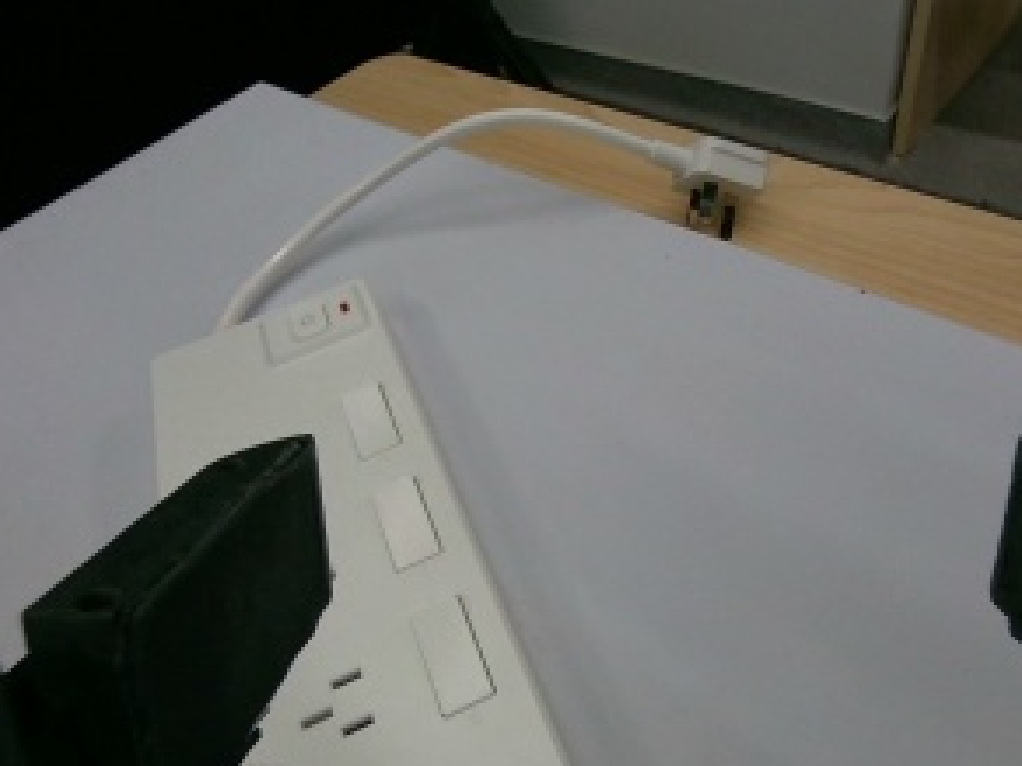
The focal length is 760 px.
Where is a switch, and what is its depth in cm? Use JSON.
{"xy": [456, 673], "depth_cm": 18.4}
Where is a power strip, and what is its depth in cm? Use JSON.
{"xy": [407, 746], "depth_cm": 17.5}
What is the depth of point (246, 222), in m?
0.380
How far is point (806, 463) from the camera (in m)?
0.240
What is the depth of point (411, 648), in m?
0.191
